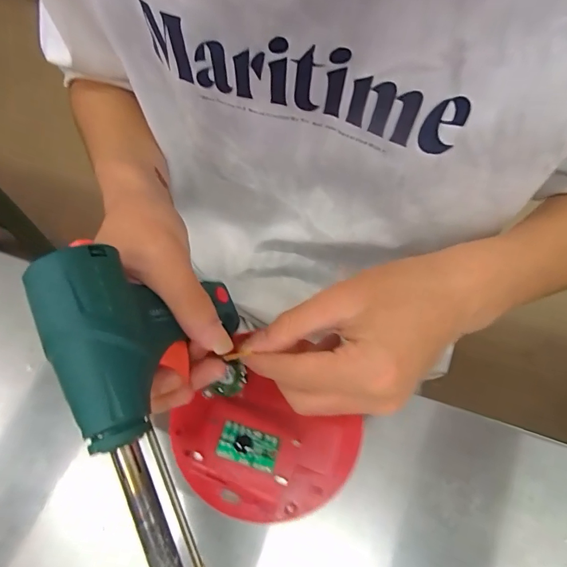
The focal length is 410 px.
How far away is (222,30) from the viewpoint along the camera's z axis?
0.243m

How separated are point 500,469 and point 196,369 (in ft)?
5.388

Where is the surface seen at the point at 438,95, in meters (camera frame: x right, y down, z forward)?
(0.079, -0.095, 0.234)

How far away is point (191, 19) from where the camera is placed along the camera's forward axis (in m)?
0.245

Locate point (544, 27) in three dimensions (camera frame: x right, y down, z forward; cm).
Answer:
(11.5, -11.1, 20.8)

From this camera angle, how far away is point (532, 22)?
0.677 feet

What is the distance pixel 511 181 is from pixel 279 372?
183 millimetres

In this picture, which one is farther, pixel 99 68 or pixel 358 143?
pixel 99 68

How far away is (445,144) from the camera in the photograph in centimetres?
25.6

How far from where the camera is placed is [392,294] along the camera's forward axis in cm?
22.7

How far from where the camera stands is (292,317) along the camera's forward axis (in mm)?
236

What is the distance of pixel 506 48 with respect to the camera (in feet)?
0.705

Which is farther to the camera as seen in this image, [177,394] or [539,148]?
[539,148]

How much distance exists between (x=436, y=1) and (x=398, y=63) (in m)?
0.030

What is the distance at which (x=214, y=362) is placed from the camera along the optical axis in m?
0.223

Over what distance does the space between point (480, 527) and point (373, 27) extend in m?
1.650

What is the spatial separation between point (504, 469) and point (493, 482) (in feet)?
0.203

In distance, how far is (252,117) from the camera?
0.292m

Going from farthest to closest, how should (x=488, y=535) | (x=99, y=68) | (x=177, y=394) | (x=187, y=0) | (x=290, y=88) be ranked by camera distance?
1. (x=488, y=535)
2. (x=99, y=68)
3. (x=290, y=88)
4. (x=187, y=0)
5. (x=177, y=394)

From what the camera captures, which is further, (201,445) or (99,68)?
(99,68)

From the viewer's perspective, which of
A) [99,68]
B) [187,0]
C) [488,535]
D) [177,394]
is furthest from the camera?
[488,535]

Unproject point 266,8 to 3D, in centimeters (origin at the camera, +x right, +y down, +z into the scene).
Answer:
(-1.0, -13.6, 22.5)

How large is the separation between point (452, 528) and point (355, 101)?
1.610 m
